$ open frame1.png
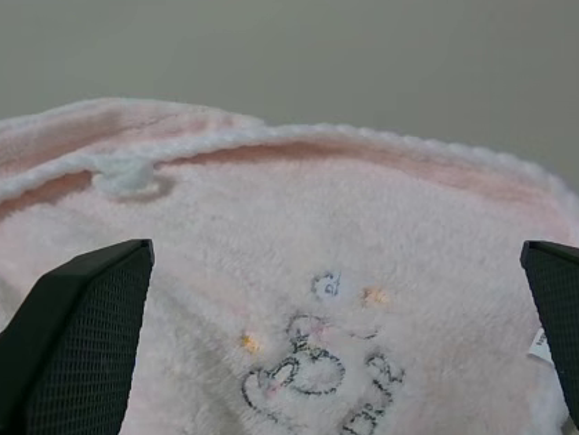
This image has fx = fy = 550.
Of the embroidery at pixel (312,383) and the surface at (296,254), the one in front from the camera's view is the embroidery at pixel (312,383).
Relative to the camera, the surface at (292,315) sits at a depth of 19.4 cm.
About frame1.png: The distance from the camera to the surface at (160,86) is 31.0 cm.
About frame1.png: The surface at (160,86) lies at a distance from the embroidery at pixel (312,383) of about 20.3 cm.
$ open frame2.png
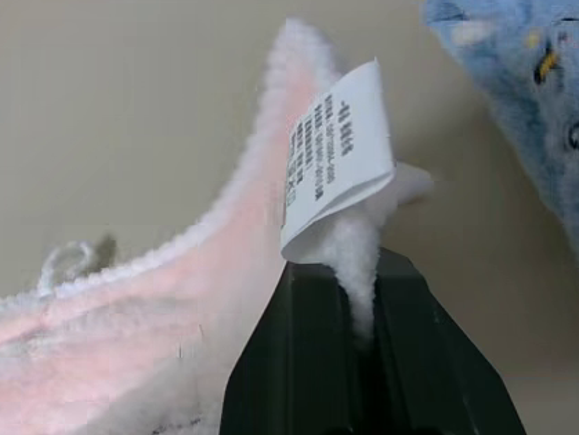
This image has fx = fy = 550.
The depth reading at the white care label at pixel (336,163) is 8.5 cm.
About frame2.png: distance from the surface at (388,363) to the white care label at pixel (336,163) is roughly 3.3 cm
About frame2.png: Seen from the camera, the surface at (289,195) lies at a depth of 9.3 cm.
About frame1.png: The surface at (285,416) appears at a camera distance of 16.8 cm.
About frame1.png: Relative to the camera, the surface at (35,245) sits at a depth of 21.9 cm.
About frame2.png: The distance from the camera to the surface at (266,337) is 6.9 cm.
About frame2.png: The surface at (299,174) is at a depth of 9.3 cm.
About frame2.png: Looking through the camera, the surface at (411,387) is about 6.3 cm away.
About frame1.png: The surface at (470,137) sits 26.0 cm from the camera.
